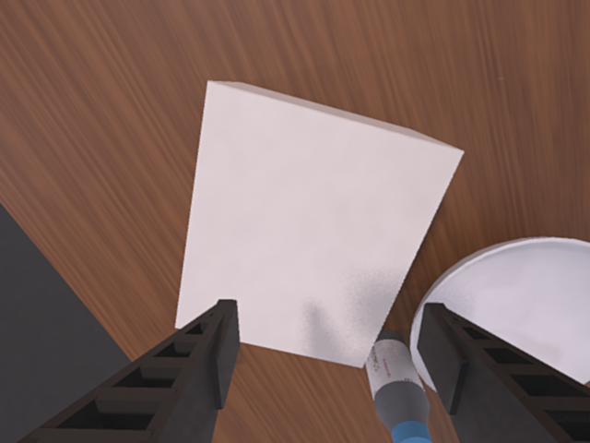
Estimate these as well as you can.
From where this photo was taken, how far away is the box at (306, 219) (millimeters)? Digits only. 189
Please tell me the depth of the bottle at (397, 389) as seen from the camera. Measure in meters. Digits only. 0.27
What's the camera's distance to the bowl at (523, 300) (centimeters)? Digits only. 32
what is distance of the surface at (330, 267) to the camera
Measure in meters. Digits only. 0.20
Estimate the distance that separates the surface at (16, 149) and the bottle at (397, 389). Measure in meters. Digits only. 0.39
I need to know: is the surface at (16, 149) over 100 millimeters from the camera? Yes
